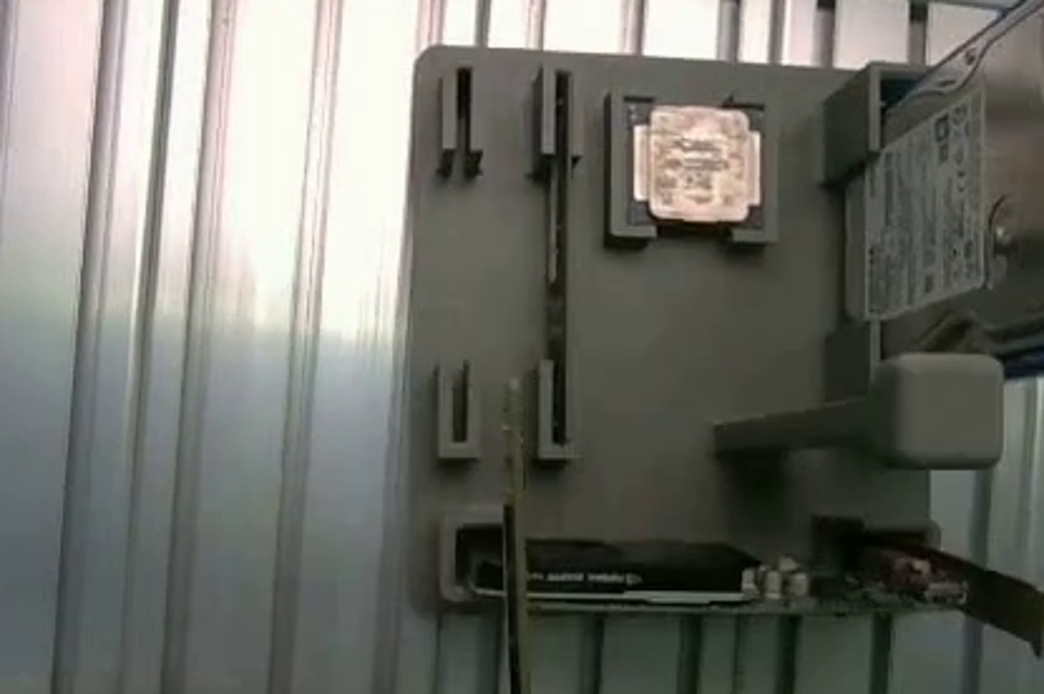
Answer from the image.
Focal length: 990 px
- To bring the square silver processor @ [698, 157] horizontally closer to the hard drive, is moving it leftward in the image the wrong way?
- yes
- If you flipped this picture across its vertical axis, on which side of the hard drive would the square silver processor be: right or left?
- right
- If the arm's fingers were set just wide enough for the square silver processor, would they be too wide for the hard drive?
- no
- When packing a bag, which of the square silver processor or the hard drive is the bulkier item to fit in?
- the hard drive
